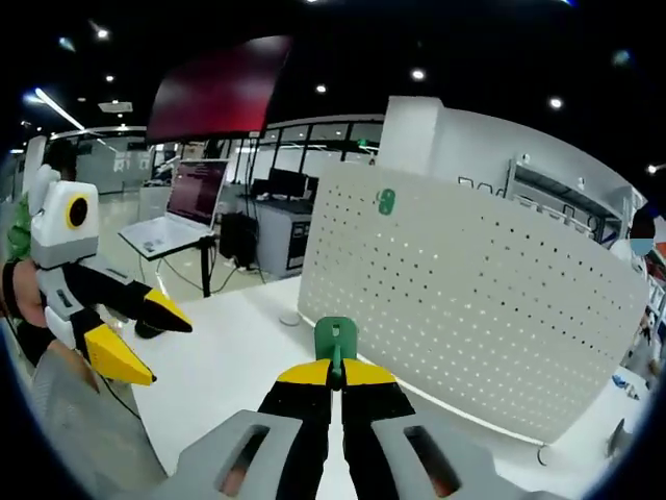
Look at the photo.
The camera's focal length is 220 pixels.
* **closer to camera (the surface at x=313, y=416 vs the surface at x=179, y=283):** The surface at x=313, y=416.
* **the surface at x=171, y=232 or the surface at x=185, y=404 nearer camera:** The surface at x=185, y=404.
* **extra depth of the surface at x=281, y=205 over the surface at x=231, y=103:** 81.9 in.
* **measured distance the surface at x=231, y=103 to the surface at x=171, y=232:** 17.3 in.
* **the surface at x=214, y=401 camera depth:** 9.8 in.
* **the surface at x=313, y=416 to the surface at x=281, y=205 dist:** 104.0 in.
